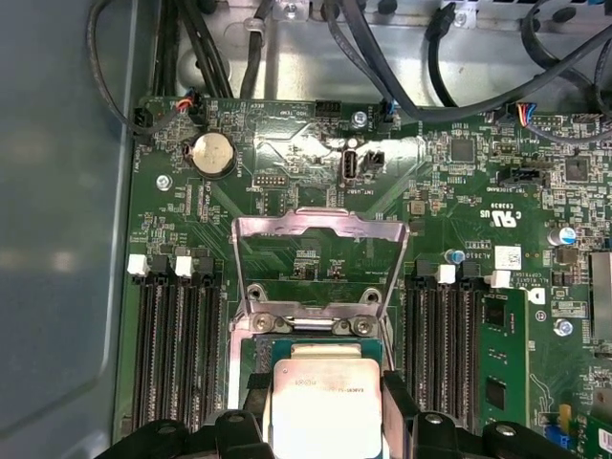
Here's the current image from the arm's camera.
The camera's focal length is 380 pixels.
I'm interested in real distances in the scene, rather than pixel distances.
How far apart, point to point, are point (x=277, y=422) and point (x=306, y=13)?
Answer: ~20.3 cm
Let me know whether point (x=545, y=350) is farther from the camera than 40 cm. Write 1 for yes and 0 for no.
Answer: 0
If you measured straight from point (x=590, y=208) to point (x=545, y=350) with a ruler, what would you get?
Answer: ~7.4 cm
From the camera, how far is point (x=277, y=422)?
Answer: ~14.4 cm
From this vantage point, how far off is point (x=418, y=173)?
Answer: ~18.7 cm
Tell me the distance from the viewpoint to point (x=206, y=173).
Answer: ~18.0 cm
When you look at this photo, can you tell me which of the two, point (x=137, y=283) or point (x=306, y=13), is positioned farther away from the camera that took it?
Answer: point (x=306, y=13)
